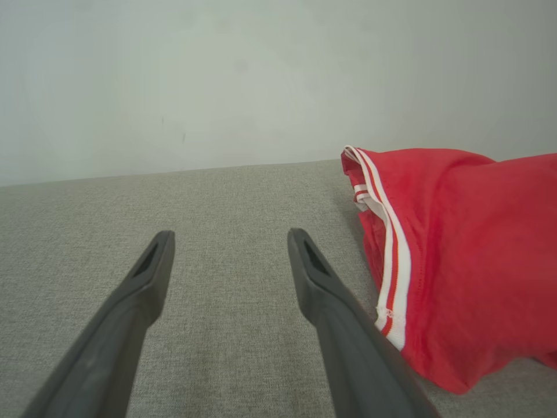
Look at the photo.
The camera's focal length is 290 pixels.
Depth to the spot at pixel x=176, y=52, please. Answer: roughly 0.455 meters
Quick one: the garment at x=485, y=256 nearer the lens than the spot at pixel x=89, y=229? Answer: yes
Need depth of the spot at pixel x=251, y=151 from the camera. Answer: roughly 0.542 meters
For the spot at pixel x=75, y=104 and the spot at pixel x=415, y=343, how much farther from the camera is the first? Answer: roughly 0.317 meters
